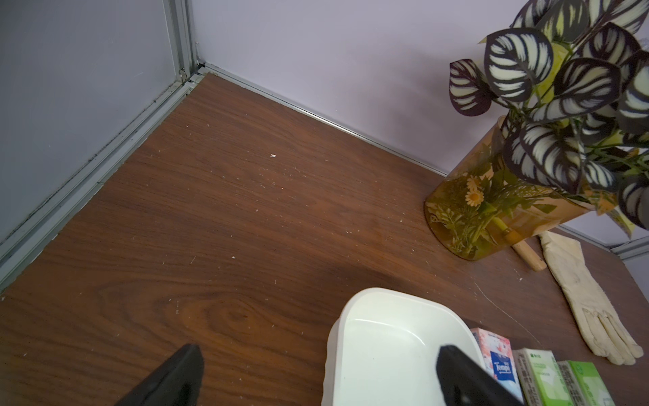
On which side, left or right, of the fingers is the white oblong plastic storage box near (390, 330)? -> Right
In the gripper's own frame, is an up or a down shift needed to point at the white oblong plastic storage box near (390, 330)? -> Down
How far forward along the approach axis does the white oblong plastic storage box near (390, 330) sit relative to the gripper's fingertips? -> 13.0 cm
